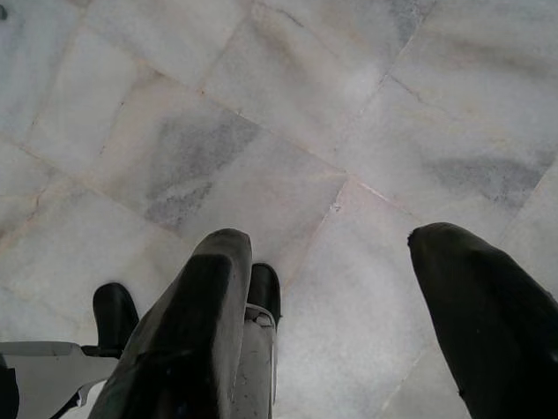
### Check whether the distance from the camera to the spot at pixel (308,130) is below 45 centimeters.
No.

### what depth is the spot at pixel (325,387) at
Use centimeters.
63.5 centimeters.

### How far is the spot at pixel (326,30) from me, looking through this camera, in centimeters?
64.0 centimeters.

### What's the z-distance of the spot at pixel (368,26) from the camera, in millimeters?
637 millimeters.

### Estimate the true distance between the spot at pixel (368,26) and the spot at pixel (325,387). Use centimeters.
65.5 centimeters.

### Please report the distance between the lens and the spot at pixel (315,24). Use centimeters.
64.1 centimeters.

